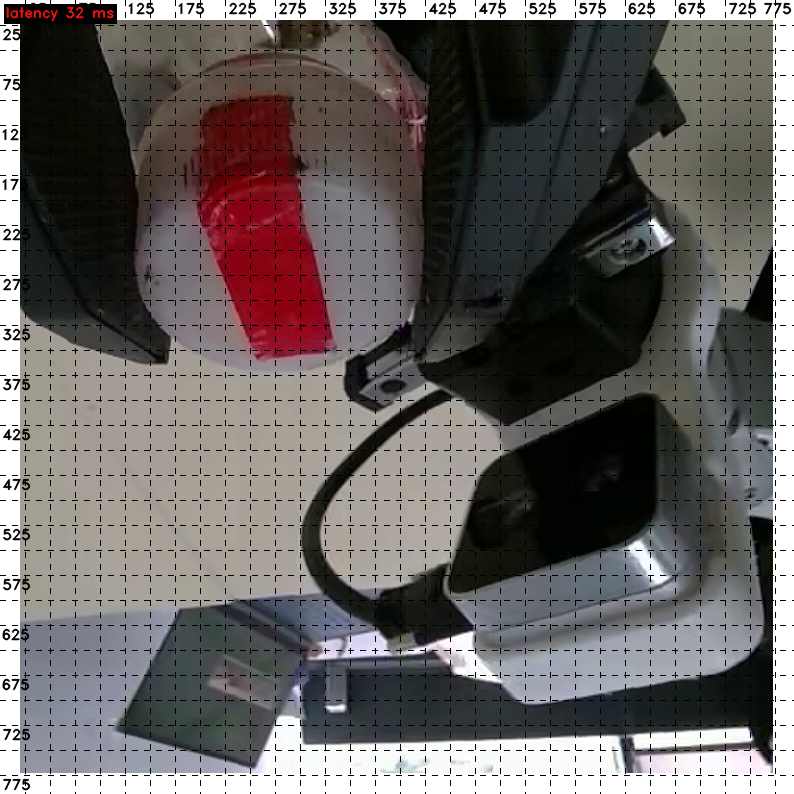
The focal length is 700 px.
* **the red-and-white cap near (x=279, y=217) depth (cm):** 8.0
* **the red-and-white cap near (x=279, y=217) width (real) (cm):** 3.4
